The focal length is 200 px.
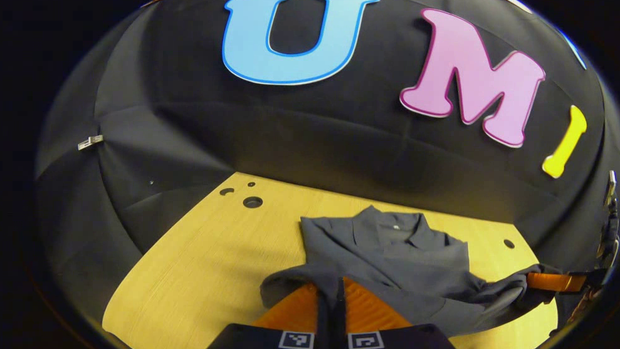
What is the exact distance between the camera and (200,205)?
0.509m

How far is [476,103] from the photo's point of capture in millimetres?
277

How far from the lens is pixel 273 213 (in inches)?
19.54

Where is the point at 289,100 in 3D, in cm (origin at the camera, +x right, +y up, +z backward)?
(-4.8, 18.1, -40.6)

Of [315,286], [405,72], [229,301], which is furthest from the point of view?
[405,72]

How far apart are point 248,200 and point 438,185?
516 millimetres

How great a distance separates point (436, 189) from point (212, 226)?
58.3 cm

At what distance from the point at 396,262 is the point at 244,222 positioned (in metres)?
0.361

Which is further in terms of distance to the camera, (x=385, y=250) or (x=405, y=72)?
(x=385, y=250)

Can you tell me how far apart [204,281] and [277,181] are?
0.411 m

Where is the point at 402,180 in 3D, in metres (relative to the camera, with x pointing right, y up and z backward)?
(0.234, -0.015, -0.468)

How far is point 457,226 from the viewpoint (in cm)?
45.6

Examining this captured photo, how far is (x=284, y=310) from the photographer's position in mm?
88

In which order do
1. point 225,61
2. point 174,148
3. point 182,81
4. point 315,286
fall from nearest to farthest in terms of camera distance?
point 315,286 → point 225,61 → point 182,81 → point 174,148

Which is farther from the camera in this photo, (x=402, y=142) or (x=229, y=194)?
(x=229, y=194)

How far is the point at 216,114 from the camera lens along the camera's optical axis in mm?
476

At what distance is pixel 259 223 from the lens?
456 millimetres

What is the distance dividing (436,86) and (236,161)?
57.9 centimetres

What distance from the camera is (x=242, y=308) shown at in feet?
0.804

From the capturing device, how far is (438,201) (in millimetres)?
477

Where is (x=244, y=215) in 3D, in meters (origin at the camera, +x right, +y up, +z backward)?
(-0.171, -0.114, -0.485)

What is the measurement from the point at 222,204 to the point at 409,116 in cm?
52.4

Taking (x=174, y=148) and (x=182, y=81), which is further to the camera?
(x=174, y=148)
